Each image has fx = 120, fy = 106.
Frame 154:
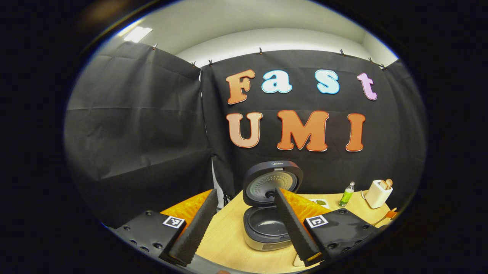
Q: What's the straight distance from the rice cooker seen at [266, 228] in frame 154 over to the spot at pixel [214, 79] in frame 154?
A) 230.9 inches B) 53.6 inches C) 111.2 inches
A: B)
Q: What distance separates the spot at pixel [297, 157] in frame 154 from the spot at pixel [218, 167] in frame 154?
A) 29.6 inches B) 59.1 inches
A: A)
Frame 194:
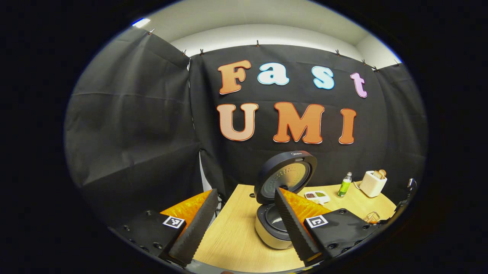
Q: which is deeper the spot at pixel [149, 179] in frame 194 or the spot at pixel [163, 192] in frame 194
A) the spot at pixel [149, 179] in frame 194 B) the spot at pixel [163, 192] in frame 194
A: B)
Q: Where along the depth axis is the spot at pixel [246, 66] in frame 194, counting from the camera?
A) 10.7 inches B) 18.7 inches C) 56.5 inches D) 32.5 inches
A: D)
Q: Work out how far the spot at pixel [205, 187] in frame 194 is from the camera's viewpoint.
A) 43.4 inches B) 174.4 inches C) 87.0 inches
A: A)
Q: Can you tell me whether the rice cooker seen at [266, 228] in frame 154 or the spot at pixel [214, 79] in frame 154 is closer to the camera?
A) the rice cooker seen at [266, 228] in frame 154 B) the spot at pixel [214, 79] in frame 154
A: A)
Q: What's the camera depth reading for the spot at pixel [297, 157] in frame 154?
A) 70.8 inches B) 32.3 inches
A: B)
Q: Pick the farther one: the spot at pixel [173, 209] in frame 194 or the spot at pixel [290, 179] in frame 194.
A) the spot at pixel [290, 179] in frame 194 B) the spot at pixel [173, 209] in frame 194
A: A)
